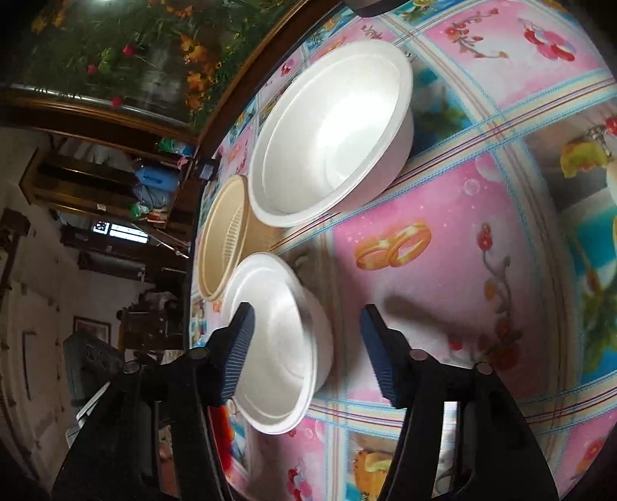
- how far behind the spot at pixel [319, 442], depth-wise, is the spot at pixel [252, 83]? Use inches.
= 31.4
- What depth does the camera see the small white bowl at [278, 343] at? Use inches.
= 7.8
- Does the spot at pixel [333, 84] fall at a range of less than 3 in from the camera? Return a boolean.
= False
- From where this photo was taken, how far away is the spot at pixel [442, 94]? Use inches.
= 4.5
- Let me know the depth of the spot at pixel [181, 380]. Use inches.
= 2.5
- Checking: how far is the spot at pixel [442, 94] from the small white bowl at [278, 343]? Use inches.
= 9.3
